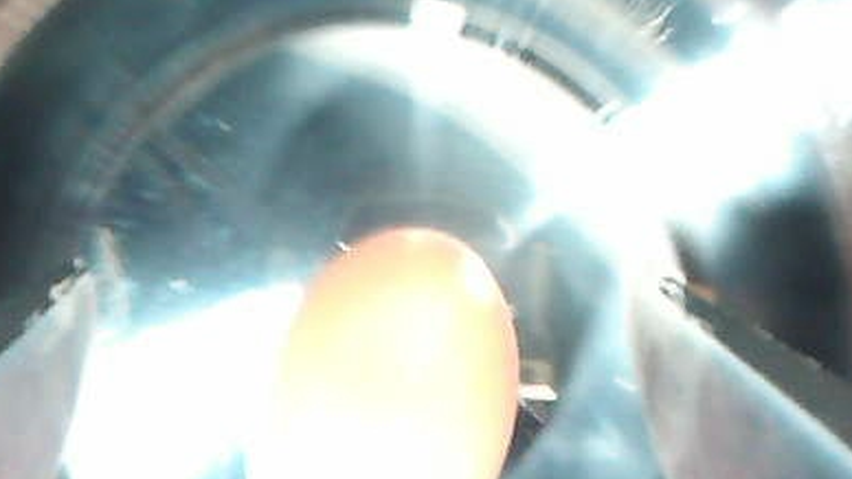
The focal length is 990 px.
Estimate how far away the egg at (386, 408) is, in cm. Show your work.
Real size ≈ 4.9 cm
Edges: (277, 368), (506, 452)
Size in the image = sqrt((506 - 277)^2 + (452 - 368)^2) = 244 px
Depth = focal length * real size / size in the image = 990 * 4.9 / 244 = 19.9 cm
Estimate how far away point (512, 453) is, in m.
0.213
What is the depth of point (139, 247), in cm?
22.3
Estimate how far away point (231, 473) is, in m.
0.217
